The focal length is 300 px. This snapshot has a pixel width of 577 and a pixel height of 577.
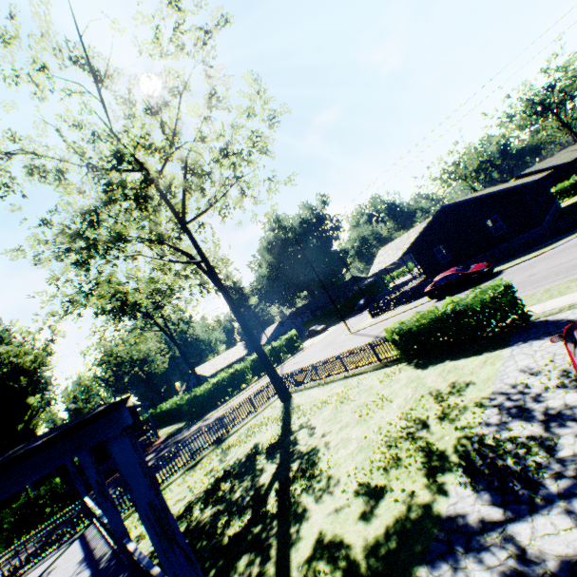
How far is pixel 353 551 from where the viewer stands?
5.71 metres

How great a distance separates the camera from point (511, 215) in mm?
25378

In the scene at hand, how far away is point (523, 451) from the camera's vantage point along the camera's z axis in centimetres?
577

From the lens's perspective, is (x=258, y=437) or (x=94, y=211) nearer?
(x=258, y=437)

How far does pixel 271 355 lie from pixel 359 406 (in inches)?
1269

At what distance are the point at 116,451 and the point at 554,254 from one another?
23573mm

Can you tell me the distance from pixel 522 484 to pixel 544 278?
1354cm

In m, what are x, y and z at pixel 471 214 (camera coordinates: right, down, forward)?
(16.34, -6.62, 27.30)

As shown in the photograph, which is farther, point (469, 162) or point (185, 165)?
point (469, 162)

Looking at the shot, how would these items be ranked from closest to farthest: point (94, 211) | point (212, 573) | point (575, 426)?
point (575, 426)
point (212, 573)
point (94, 211)

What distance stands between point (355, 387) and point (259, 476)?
239 inches

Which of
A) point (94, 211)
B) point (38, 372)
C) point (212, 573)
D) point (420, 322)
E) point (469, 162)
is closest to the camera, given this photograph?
point (212, 573)

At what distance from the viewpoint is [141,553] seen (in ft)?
17.5

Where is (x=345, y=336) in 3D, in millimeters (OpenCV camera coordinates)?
(6182, 5289, 33031)

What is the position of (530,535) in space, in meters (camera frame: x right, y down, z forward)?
(3.43, 3.50, 4.31)

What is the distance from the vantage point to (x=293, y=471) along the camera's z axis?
10.1 meters

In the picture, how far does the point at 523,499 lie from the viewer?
16.0 ft

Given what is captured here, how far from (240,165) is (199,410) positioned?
2826 cm

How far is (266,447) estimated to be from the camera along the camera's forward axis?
1344cm

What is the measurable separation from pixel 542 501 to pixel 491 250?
2721 cm

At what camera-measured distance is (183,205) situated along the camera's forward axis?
63.3ft

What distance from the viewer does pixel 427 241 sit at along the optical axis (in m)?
30.5

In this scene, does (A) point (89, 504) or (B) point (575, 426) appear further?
(A) point (89, 504)
